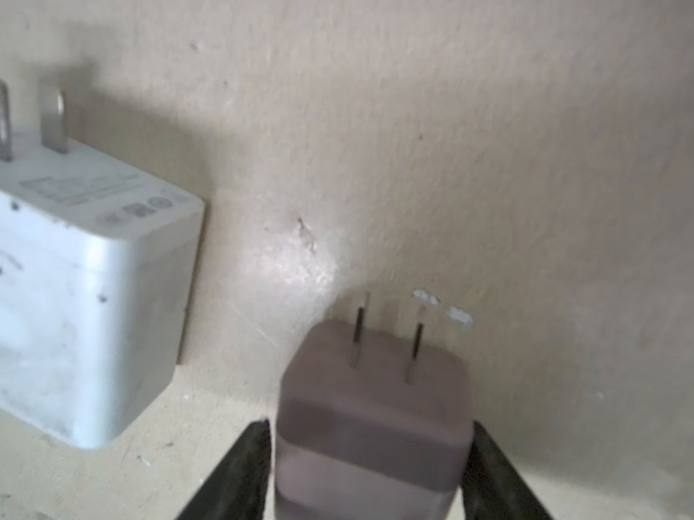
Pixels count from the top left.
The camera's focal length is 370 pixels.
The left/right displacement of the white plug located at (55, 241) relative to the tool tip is 6 cm to the left.
